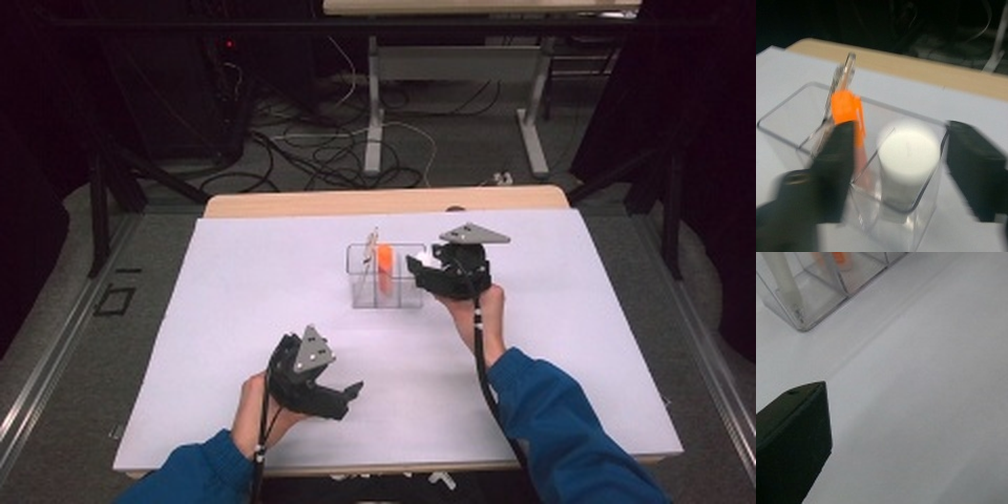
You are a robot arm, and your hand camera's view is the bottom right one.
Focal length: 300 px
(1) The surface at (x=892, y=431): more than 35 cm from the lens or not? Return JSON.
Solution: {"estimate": false}
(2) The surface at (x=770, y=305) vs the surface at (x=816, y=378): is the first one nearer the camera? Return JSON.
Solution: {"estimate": false}
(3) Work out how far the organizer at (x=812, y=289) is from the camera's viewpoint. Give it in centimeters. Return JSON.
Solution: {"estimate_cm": 21.1}
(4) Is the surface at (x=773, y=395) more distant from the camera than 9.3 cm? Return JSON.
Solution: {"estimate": true}
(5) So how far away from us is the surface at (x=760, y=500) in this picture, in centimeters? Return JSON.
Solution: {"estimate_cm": 7.1}
